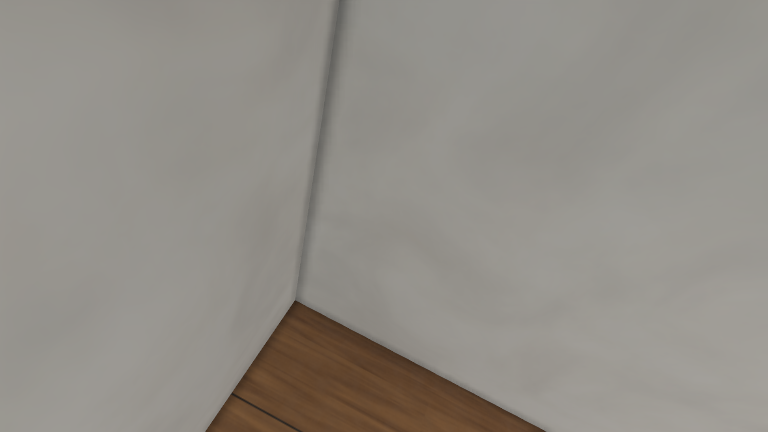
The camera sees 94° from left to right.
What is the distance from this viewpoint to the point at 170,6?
318mm

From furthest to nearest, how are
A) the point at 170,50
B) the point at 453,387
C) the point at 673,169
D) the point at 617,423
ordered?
the point at 453,387
the point at 617,423
the point at 673,169
the point at 170,50

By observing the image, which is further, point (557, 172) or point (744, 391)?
point (744, 391)

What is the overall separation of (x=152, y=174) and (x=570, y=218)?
2.277ft

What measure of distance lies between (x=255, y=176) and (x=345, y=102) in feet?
0.802

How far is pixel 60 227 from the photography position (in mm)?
317

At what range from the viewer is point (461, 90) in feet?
2.057

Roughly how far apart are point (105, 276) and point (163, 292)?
128mm

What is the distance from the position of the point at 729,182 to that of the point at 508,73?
1.251 feet

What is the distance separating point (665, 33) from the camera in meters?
0.477

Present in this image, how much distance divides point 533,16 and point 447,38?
12.9cm

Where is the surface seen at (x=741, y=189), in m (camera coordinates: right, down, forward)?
(0.556, -0.041, 0.561)

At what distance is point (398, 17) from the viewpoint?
0.589 metres

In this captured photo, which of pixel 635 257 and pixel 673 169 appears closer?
pixel 673 169

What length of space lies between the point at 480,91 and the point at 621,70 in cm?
20.2

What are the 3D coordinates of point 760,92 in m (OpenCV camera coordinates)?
(0.500, -0.164, 0.479)

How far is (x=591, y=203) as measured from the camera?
670mm

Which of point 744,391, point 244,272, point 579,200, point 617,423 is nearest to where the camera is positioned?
point 579,200

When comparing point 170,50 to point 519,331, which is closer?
point 170,50

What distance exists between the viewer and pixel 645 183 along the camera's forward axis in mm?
610

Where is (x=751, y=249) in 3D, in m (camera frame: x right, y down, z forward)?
(0.625, 0.057, 0.614)

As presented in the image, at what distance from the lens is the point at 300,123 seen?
687 millimetres

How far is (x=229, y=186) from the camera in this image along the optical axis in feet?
1.806
